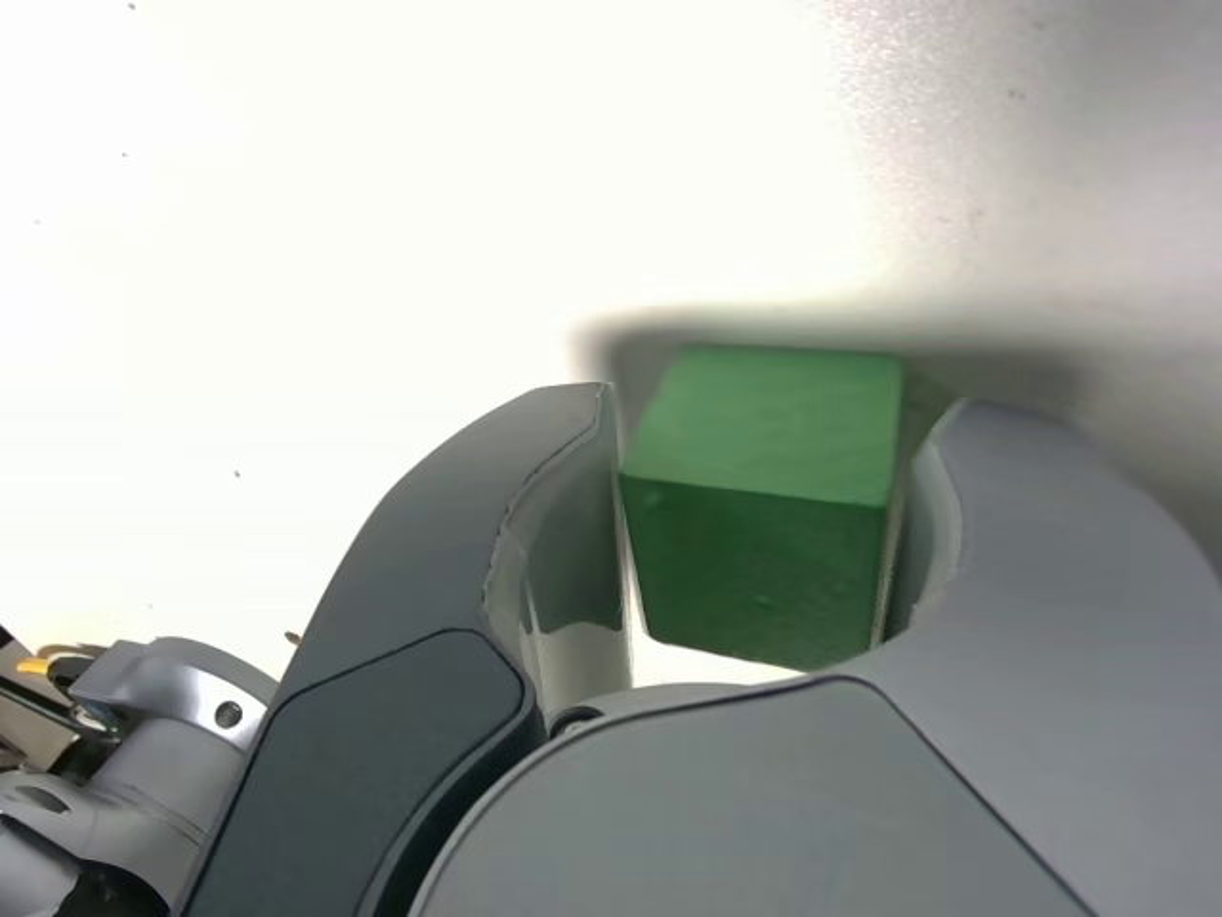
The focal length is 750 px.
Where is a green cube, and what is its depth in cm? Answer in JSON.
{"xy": [757, 472], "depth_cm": 10.6}
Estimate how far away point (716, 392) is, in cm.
12.4
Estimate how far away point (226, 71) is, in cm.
13.8
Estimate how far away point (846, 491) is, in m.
0.101
